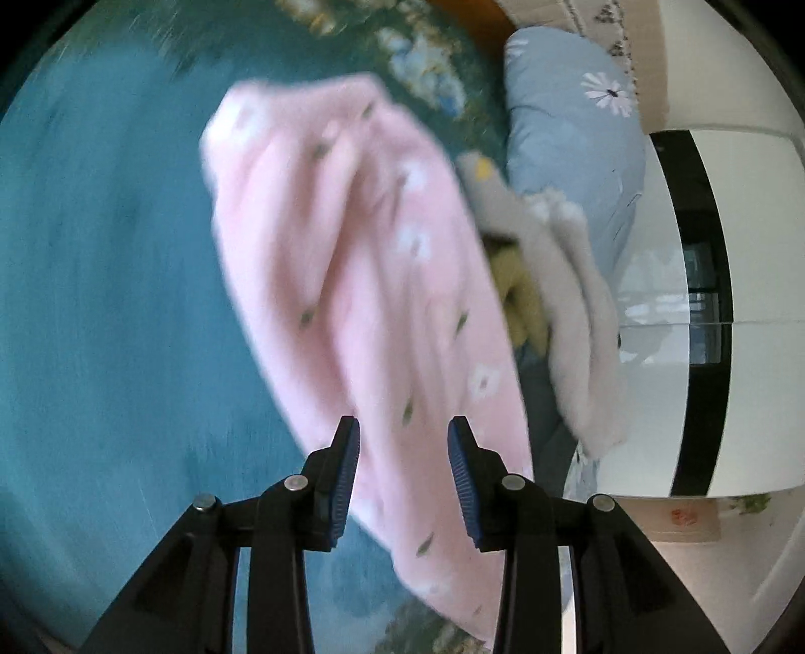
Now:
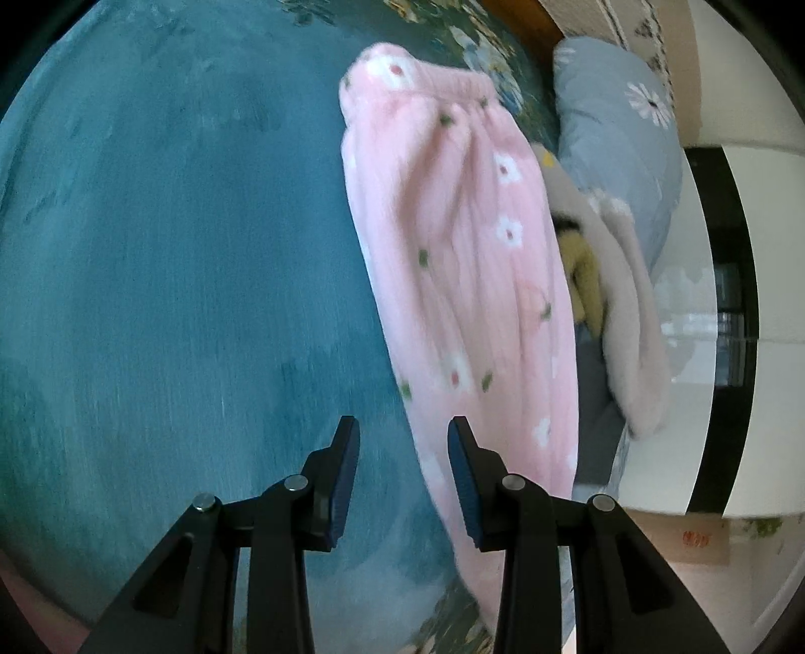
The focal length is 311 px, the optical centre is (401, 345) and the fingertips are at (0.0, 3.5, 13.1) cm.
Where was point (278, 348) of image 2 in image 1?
[179, 440]
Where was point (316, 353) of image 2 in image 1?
[214, 437]
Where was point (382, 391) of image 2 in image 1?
[287, 460]
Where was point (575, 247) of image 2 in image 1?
[512, 268]
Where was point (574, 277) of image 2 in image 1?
[512, 298]
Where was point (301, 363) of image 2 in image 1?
[201, 451]
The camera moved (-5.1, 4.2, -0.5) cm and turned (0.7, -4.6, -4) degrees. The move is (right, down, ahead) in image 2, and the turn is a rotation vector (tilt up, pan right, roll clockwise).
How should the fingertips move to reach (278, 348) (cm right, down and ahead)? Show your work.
Match in image 1: (179, 440)
Lens distortion: too large to triangulate
Depth ≈ 13.8 cm
Right of the camera ≈ -5.7 cm
Down from the camera ≈ 0.1 cm
From the fingertips = (right, down, depth) - fingertips = (-5.7, 0.1, 13.8) - (0.0, 3.5, 13.1) = (-5.7, -3.4, 0.7) cm
Would the fingertips close on that exact spot? no
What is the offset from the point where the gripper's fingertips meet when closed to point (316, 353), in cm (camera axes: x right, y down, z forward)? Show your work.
Match in image 1: (214, 437)
Lens distortion: too large to triangulate
Depth ≈ 15.2 cm
Right of the camera = (x - centre x) × depth / focal length = (316 - 401) × 15.2 / 311 = -4.2 cm
Down from the camera = (y - centre y) × depth / focal length = (353 - 345) × 15.2 / 311 = 0.4 cm
From the fingertips = (right, down, depth) - fingertips = (-4.2, 0.4, 15.2) - (0.0, 3.5, 13.1) = (-4.2, -3.1, 2.1) cm
Would the fingertips close on that exact spot? no
